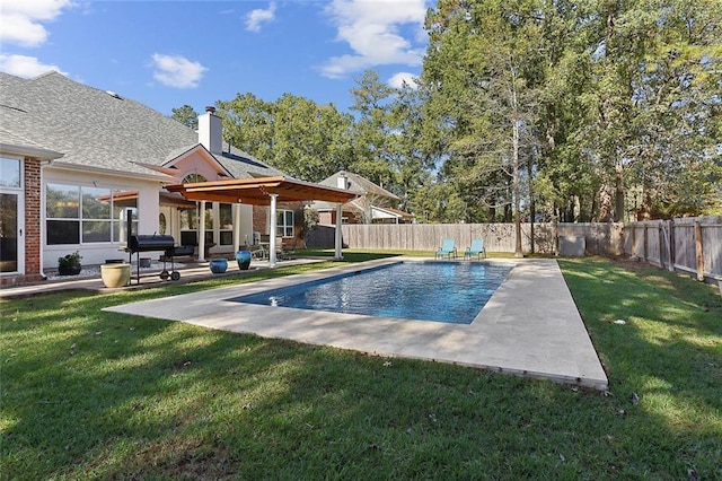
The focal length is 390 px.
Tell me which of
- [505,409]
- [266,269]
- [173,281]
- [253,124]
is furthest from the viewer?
[253,124]

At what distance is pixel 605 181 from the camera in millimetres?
19922

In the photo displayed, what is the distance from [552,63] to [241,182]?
715 inches

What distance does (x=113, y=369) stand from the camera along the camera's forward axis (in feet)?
13.2

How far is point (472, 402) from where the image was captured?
10.9ft

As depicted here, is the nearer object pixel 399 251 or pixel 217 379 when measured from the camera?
pixel 217 379

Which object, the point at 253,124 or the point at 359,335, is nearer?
the point at 359,335

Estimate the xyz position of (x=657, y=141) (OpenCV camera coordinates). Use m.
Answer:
(13.77, -4.59, 18.31)

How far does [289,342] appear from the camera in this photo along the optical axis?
16.3 ft

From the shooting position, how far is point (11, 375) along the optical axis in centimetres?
388

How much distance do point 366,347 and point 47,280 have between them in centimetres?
908

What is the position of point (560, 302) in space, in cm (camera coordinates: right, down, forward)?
(377, 116, 745)

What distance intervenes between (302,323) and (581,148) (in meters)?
18.8

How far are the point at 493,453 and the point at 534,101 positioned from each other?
2121 cm

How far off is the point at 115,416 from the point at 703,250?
40.7 feet

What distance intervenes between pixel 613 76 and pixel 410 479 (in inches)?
841

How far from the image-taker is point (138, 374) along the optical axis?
12.9ft

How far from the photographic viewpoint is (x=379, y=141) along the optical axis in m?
39.4

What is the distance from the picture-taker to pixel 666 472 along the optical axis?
245 centimetres

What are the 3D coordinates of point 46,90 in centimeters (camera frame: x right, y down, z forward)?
(-1162, -553, 1457)

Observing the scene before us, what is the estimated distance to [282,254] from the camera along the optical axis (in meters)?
17.2

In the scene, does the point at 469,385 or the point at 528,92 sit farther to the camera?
the point at 528,92

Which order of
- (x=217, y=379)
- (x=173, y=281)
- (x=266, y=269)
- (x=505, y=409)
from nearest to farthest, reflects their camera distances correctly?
(x=505, y=409)
(x=217, y=379)
(x=173, y=281)
(x=266, y=269)
